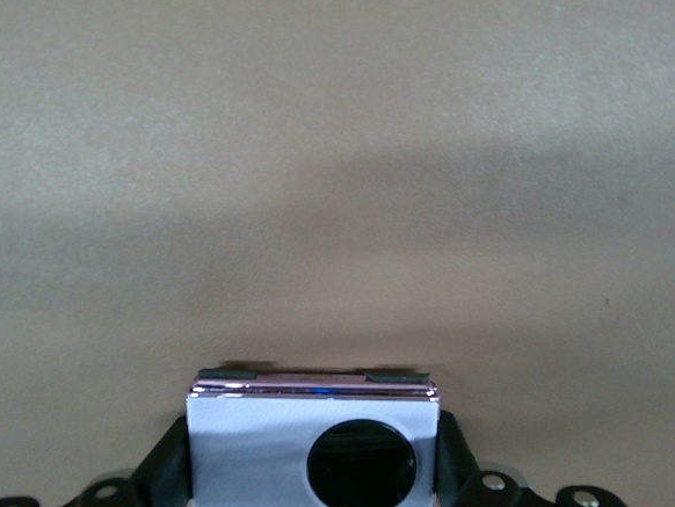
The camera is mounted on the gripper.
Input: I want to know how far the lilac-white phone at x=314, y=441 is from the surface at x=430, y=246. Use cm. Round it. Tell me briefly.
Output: I get 7 centimetres.
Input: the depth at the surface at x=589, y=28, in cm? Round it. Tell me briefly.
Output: Looks like 12 centimetres.
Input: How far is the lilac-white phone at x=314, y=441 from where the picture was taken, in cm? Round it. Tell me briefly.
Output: I'd estimate 13 centimetres.
